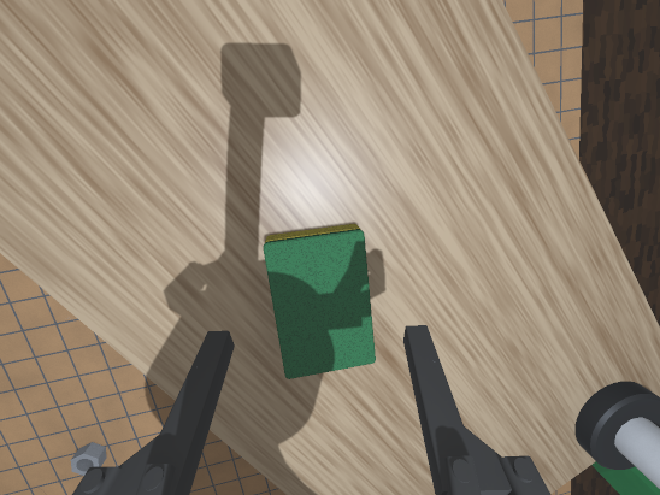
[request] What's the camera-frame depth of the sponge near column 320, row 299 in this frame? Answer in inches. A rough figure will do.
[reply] The camera is 9 inches from the sponge near column 320, row 299.
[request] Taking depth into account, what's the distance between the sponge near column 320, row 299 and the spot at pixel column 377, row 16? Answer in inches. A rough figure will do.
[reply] Just about 8 inches.
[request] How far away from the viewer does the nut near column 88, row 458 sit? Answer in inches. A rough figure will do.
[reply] The camera is 10 inches from the nut near column 88, row 458.
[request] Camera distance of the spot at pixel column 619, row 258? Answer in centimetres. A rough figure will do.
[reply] Its depth is about 27 centimetres.
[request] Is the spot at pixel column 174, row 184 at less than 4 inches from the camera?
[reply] no
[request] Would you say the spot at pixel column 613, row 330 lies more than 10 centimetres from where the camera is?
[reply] yes
